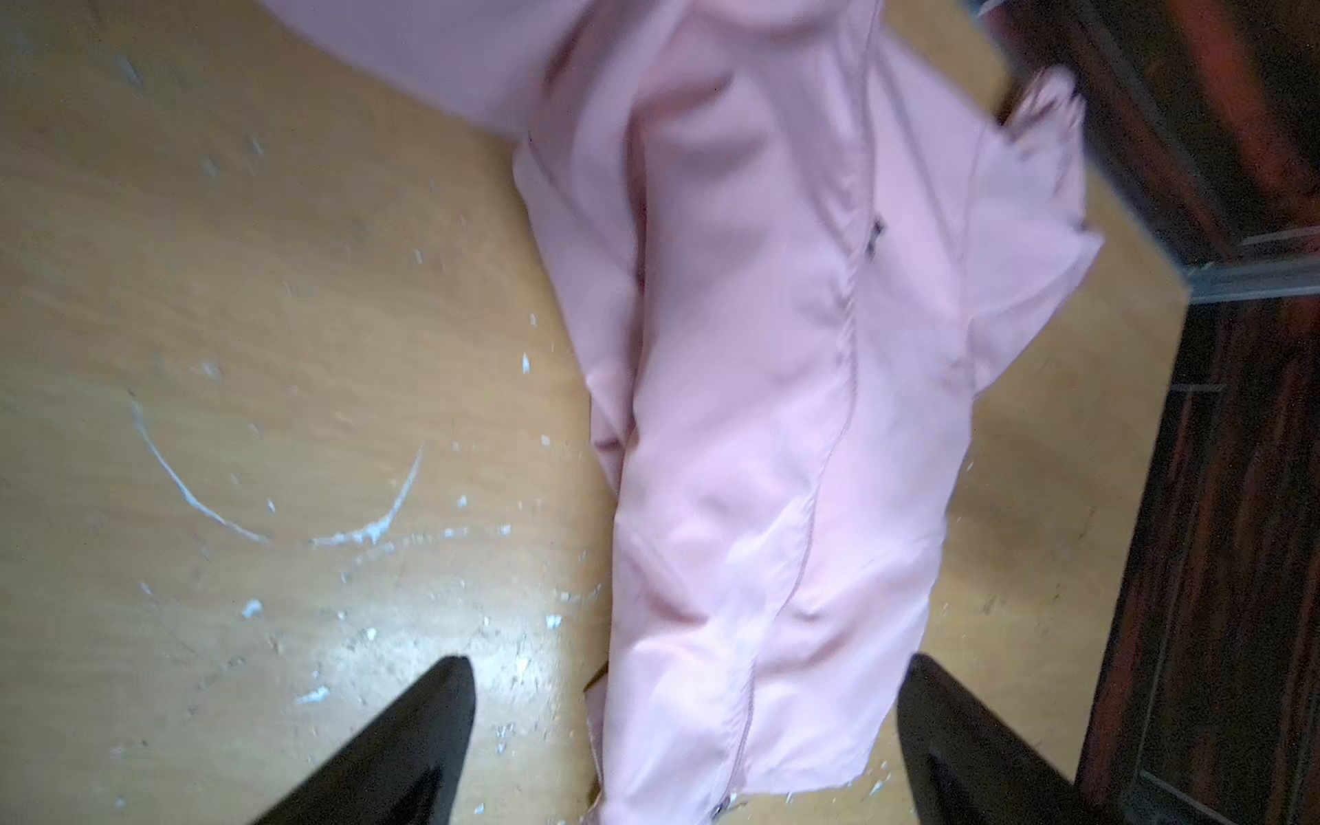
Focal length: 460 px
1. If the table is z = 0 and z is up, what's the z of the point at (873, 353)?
1.7 inches
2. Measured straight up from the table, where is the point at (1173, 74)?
2.5 inches
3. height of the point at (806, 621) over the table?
1.2 inches
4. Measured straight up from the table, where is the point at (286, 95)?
0.0 inches
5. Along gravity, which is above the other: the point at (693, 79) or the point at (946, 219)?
The point at (693, 79)
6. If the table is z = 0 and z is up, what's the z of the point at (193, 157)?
0.0 inches
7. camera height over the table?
9.8 inches
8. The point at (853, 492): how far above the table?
1.8 inches
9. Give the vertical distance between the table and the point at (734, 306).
3.4 inches
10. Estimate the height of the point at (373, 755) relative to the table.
6.9 inches
